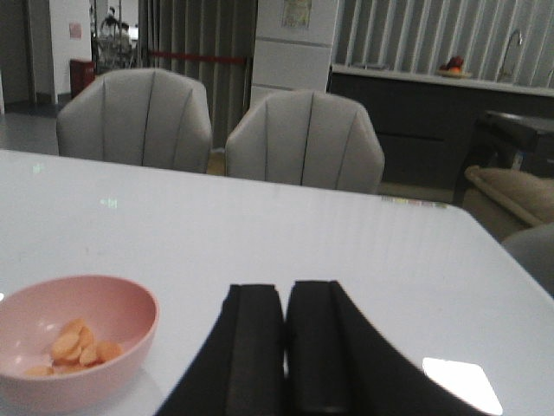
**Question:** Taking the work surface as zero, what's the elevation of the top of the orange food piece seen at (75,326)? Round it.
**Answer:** It reaches 0.03m.

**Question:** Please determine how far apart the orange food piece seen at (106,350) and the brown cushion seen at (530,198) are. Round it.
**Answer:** Roughly 1.32m in a straight line.

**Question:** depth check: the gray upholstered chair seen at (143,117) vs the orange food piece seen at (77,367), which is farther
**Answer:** That's the gray upholstered chair.

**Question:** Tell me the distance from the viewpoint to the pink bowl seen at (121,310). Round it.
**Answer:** About 0.40m.

